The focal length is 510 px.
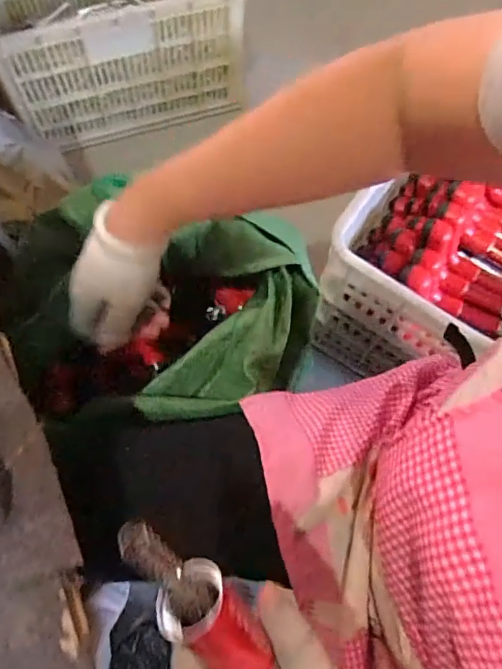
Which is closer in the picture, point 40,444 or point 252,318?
point 40,444

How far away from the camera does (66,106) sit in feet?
3.41

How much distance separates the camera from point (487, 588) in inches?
8.45

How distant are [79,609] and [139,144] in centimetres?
109.5

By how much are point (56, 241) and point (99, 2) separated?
82.8 centimetres

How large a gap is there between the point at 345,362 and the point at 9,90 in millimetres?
785

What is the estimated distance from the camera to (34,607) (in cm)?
26.5

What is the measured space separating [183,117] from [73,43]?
286 millimetres

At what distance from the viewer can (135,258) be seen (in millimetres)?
373

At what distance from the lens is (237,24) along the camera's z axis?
997 mm

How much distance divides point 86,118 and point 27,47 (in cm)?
18.3

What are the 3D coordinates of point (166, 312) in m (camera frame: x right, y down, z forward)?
(-0.077, -0.017, 0.460)

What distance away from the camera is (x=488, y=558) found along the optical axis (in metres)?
0.21

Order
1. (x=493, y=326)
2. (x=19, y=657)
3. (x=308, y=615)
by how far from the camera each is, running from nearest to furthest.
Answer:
1. (x=19, y=657)
2. (x=308, y=615)
3. (x=493, y=326)

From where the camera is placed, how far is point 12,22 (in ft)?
3.85

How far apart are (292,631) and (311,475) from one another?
203 millimetres

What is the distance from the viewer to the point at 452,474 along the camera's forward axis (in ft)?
0.78

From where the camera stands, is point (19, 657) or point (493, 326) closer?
point (19, 657)

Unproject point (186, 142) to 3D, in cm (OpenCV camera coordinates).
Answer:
(-15.1, -43.9, 123.0)

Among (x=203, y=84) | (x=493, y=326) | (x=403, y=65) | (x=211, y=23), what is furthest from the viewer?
(x=203, y=84)

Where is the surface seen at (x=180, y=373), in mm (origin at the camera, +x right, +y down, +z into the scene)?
(-85, 50, 602)

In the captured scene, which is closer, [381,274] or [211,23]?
[381,274]

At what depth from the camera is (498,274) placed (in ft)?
2.74
